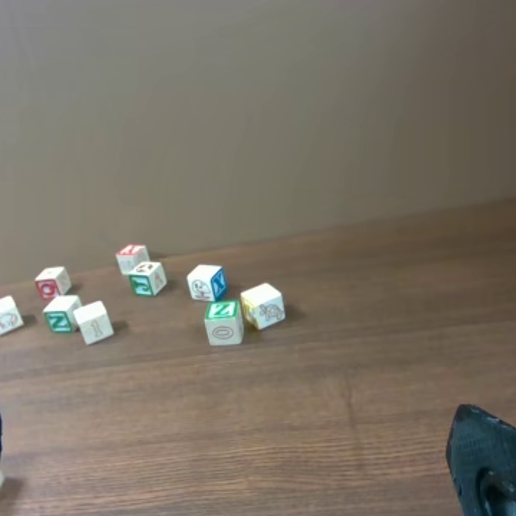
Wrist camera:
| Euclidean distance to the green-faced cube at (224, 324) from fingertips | 33.7 cm. |
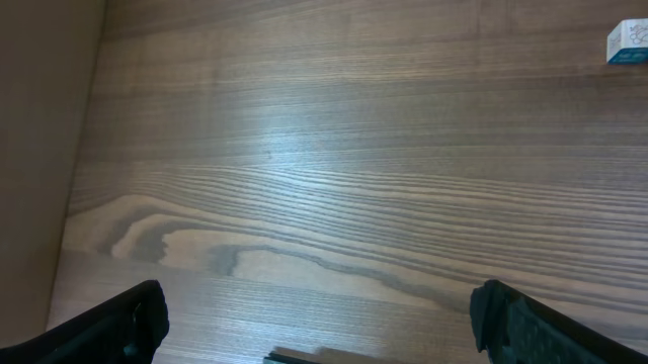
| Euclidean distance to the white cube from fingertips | 41.8 cm. |
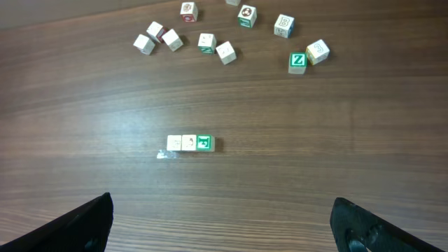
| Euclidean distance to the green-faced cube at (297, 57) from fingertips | 40.2 cm. |
